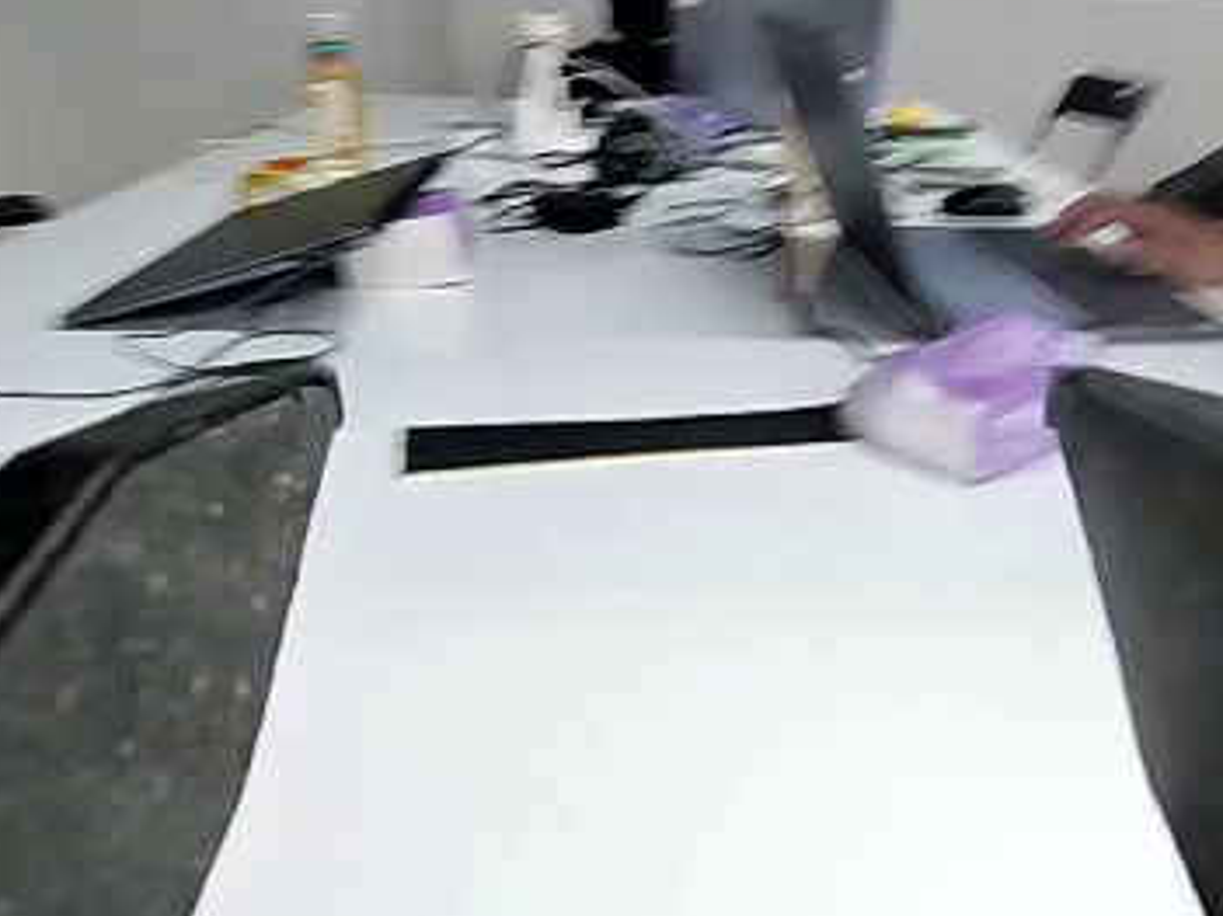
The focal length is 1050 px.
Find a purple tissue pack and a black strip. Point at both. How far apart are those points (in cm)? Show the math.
Purple tissue pack: pixel (963, 391), depth ≈ 56.6 cm
Black strip: pixel (625, 440), depth ≈ 60.4 cm
Gap in the image plane ≈ 18.7 cm
Depth gap = 60.4 - 56.6 = 3.8 cm
Straight-line distance = √(gap in the image plane² + depth gap²) = √(18.7² + 3.8²) = 19.1 cm
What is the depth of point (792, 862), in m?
0.32
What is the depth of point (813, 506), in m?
0.54
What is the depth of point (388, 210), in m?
0.83
